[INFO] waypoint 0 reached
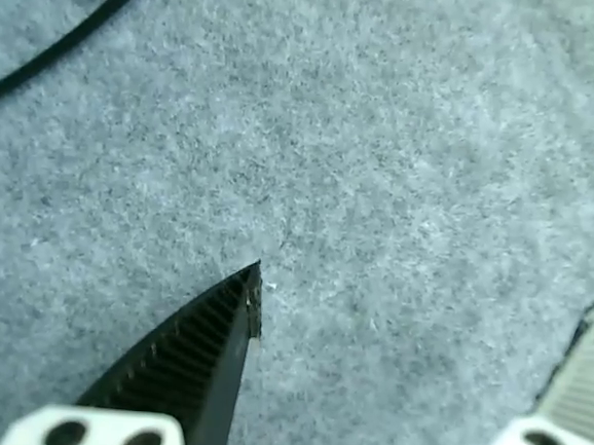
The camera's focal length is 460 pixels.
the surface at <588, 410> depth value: 8 centimetres.
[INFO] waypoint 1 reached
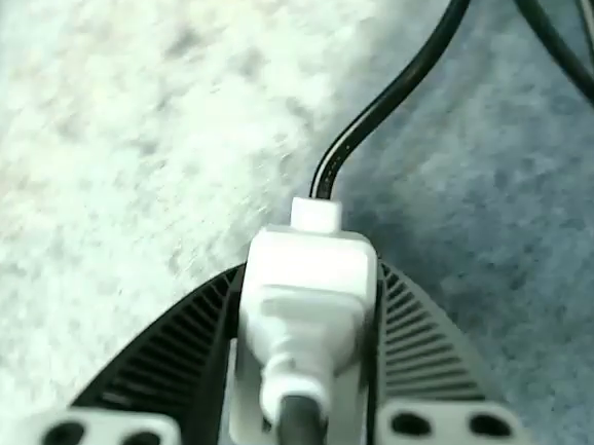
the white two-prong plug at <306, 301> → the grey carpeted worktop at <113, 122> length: 7 centimetres.
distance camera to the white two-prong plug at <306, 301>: 10 centimetres.
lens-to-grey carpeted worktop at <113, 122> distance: 12 centimetres.
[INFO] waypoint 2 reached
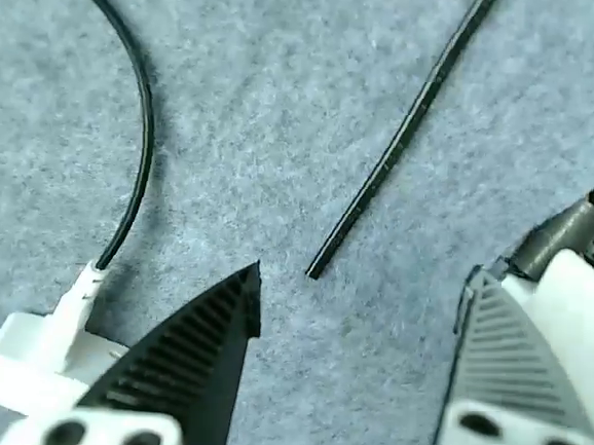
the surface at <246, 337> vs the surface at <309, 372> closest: The surface at <246, 337>.
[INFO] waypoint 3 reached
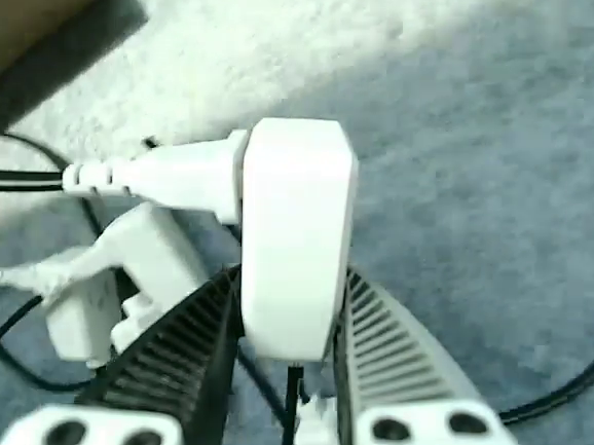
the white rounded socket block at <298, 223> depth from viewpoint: 10 centimetres.
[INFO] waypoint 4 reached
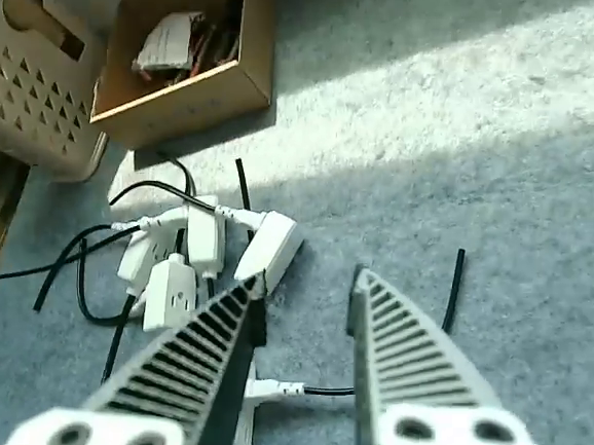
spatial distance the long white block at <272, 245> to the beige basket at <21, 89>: 27 centimetres.
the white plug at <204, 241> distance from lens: 31 centimetres.
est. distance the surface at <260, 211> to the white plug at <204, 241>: 5 centimetres.
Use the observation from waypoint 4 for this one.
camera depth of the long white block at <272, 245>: 28 centimetres.
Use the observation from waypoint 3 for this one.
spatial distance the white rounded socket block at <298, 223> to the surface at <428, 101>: 9 centimetres.
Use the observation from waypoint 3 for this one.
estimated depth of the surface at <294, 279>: 10 centimetres.
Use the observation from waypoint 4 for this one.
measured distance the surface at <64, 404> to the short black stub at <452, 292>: 30 centimetres.
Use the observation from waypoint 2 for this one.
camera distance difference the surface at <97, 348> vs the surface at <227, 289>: 7 centimetres.
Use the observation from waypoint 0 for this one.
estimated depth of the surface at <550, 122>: 13 centimetres.
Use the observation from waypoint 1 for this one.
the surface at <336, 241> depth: 11 centimetres.
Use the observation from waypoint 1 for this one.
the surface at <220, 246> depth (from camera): 14 centimetres.
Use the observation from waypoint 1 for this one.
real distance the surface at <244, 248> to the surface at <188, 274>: 2 centimetres.
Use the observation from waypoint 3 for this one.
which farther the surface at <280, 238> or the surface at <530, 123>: The surface at <530, 123>.
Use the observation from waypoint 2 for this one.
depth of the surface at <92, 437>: 7 centimetres.
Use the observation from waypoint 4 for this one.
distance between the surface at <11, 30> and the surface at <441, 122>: 35 centimetres.
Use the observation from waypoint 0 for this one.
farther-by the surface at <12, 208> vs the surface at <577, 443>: 6 centimetres.
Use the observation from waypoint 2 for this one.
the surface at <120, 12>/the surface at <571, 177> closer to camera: The surface at <120, 12>.
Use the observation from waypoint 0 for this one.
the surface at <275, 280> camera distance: 13 centimetres.
